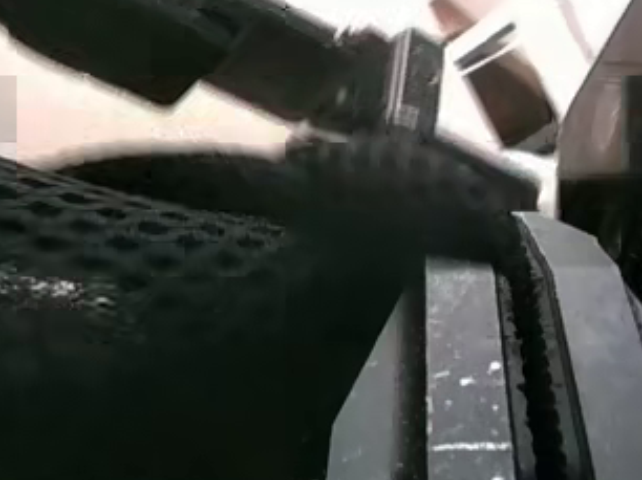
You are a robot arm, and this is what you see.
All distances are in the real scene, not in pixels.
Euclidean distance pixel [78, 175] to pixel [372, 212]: 0.048 meters.
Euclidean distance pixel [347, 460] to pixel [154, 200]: 0.062 meters.
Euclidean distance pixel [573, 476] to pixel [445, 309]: 0.018 meters.
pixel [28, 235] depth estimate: 0.106 meters.
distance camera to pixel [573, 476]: 0.061 meters.
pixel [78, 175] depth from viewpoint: 0.122 meters.
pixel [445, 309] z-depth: 0.073 meters.
